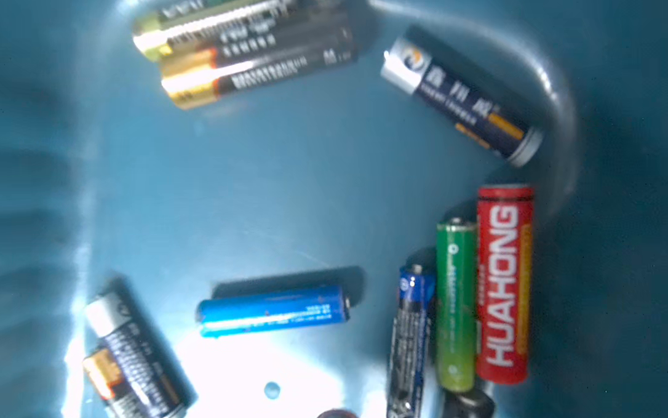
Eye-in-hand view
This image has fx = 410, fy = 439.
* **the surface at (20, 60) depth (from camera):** 9.4cm
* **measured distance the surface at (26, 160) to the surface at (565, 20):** 13.0cm
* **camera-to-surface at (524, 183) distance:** 11.2cm
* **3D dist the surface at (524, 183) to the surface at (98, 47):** 11.7cm
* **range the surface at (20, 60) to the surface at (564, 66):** 12.8cm
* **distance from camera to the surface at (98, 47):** 11.0cm
